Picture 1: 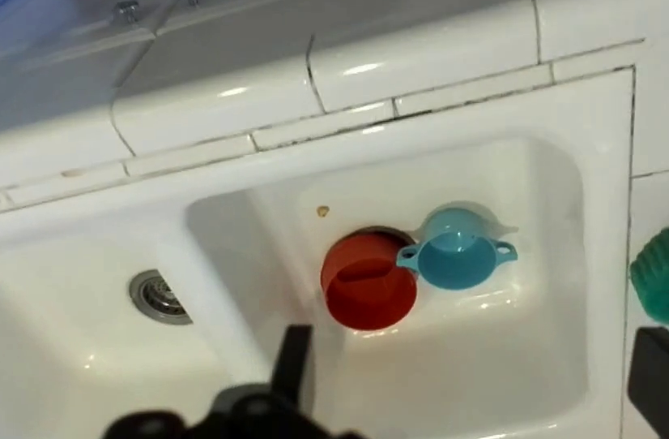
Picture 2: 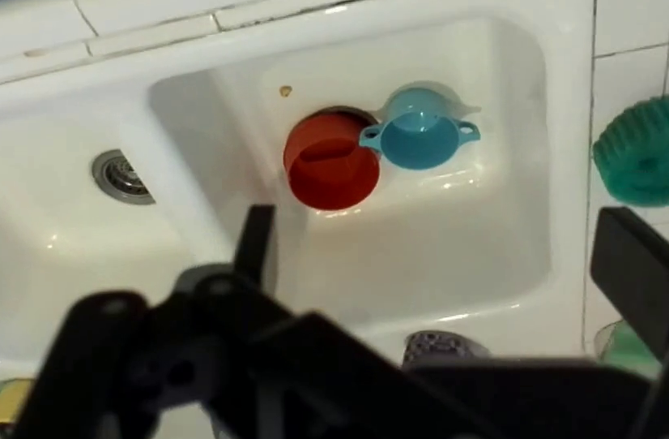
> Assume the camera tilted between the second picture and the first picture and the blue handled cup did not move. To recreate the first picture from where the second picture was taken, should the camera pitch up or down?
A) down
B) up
B
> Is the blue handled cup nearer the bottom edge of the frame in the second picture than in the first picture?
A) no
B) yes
A
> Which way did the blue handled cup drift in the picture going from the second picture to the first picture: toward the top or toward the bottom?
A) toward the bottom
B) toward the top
A
